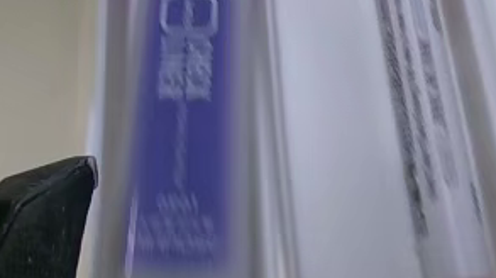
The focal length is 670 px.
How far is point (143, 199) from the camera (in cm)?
13.3
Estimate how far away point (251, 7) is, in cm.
16.2
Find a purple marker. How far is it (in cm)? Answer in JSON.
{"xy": [187, 251], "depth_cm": 13.0}
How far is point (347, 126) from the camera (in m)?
0.157
